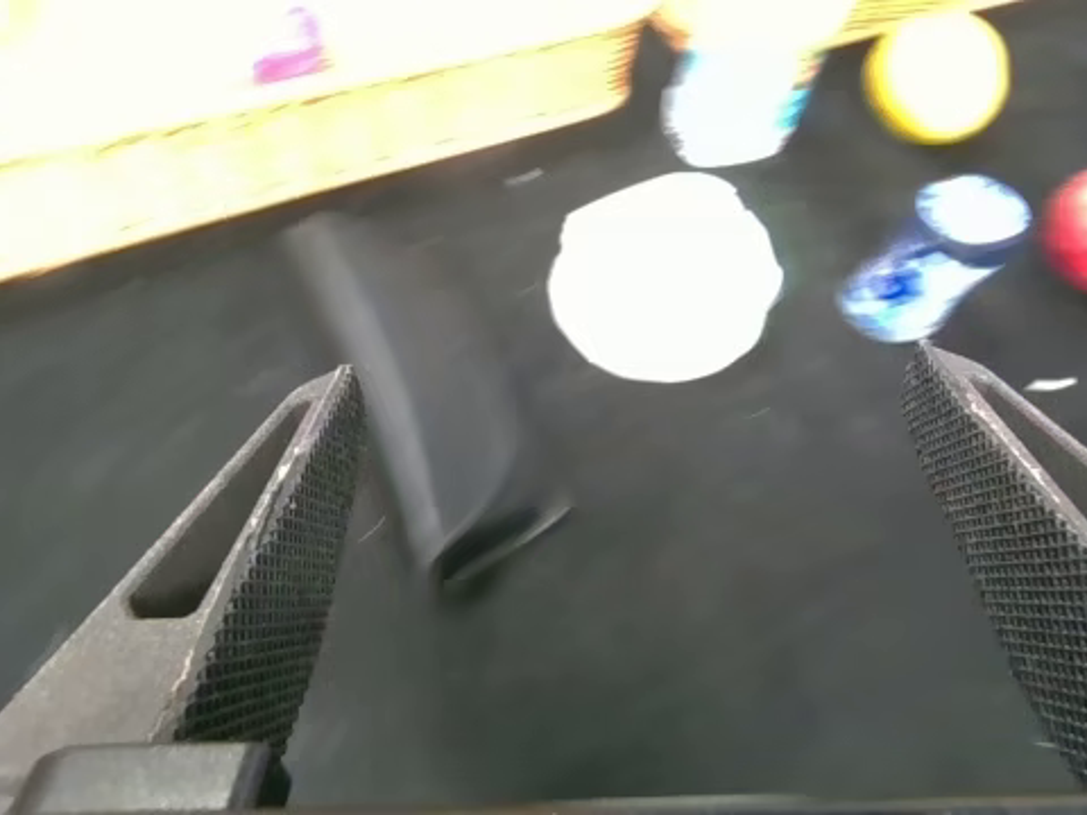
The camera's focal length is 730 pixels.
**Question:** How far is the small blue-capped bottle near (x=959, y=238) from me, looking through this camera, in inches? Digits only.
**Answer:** 13.2

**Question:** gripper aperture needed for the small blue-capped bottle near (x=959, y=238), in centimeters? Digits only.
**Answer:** 4.4

